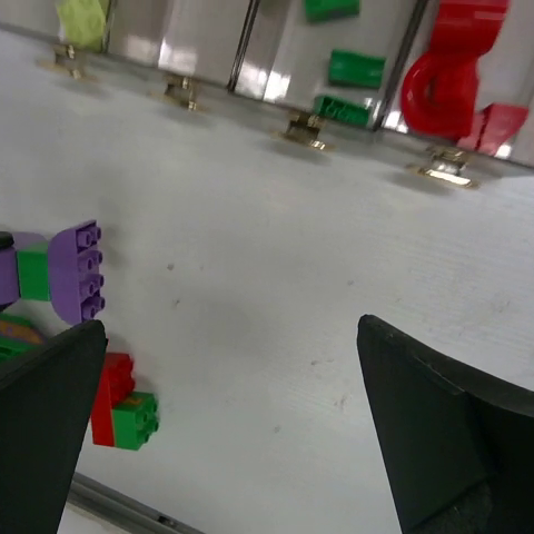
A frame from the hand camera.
Q: Using the usual image convention with the origin at the top-left corner, which has a greater row index: the green brick at pixel x=136, y=417 or the purple brick at pixel x=77, y=280?
A: the green brick
Q: To retreat from the green brick at pixel x=136, y=417, should a gripper at the image's centre head right or left in the picture?
A: right
